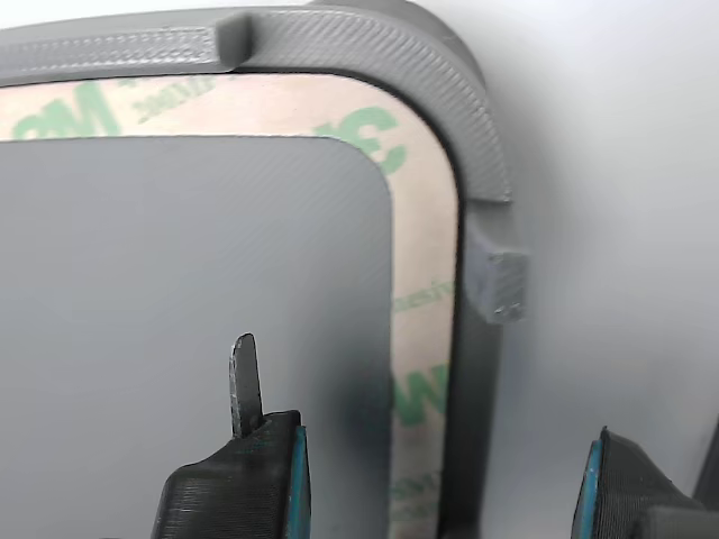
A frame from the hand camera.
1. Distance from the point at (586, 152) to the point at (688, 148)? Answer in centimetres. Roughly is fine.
About 3 centimetres.
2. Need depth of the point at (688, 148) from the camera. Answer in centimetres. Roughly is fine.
Close to 18 centimetres.
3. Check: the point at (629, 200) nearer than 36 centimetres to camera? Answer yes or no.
yes
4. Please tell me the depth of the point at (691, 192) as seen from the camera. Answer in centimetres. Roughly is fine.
Roughly 18 centimetres from the viewpoint.
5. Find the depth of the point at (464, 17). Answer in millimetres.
Estimated at 166 millimetres.
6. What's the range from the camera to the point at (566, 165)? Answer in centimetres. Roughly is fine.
It's about 18 centimetres away.
